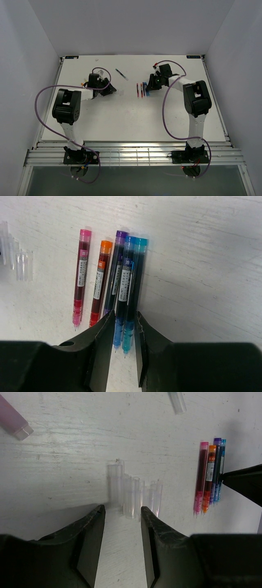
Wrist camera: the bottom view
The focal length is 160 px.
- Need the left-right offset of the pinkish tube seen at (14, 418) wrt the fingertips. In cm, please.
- left 6.2 cm
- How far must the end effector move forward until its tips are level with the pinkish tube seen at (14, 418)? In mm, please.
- 12 mm
